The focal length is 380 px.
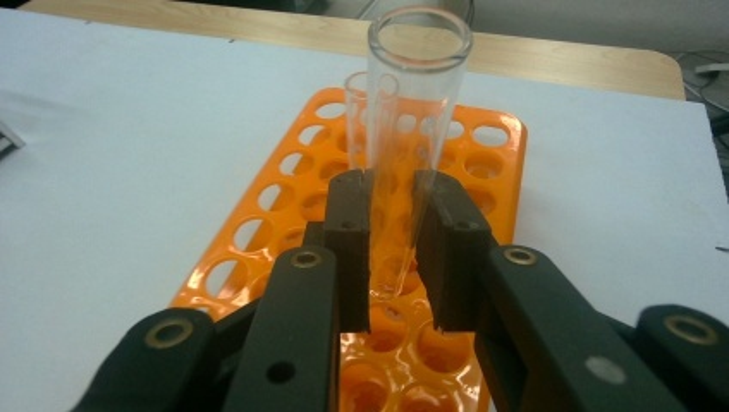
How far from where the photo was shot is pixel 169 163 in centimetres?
27.0

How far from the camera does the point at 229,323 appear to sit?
68 mm

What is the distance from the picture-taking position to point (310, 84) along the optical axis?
1.030 feet

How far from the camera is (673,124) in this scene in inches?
9.80

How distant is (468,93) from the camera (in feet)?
0.946

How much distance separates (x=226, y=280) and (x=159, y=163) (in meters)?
0.161

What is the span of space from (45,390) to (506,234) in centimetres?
22.8

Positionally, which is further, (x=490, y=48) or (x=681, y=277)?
(x=490, y=48)

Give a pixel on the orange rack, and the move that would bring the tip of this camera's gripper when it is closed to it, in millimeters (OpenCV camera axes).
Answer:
[284, 224], offset (-44, 2, 55)

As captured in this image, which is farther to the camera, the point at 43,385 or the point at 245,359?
the point at 43,385

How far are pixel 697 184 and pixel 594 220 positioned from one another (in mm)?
71

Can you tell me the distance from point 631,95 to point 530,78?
0.079m

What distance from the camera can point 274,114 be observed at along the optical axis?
0.295 m

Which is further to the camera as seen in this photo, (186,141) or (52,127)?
(52,127)

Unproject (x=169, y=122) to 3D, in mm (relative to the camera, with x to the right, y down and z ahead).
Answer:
(-156, -67, 299)

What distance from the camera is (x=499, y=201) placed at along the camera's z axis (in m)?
0.165

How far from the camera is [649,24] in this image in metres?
1.479

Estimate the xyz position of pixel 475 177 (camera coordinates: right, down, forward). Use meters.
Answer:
(0.052, -0.013, 0.174)
